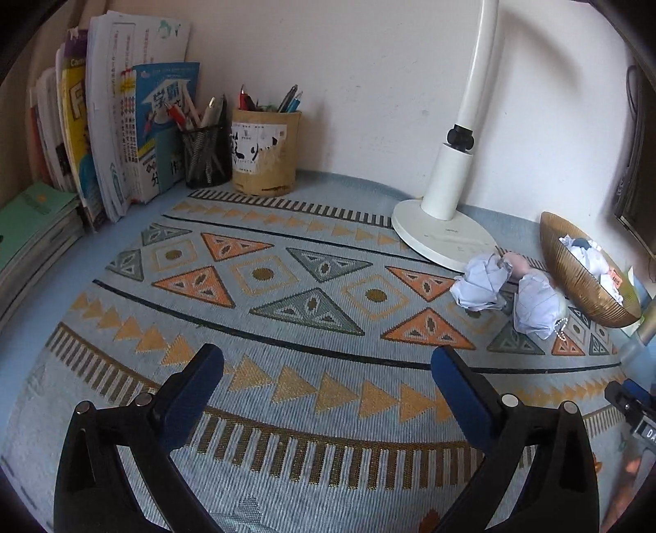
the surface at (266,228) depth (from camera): 27.4 centimetres
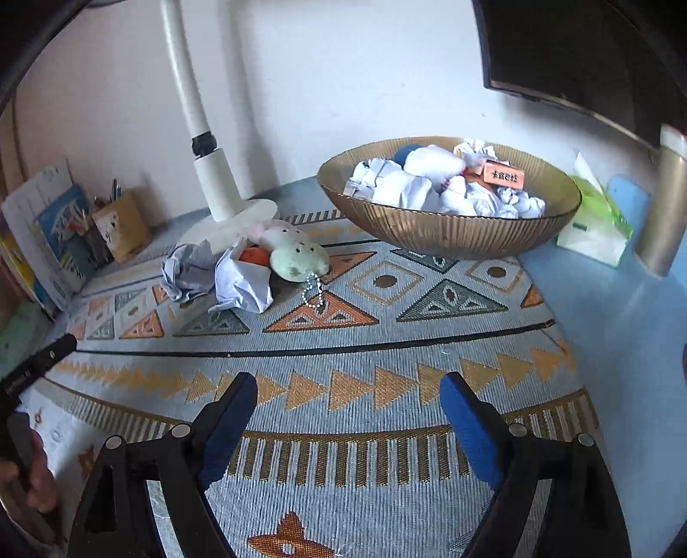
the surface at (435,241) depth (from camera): 17.6 centimetres
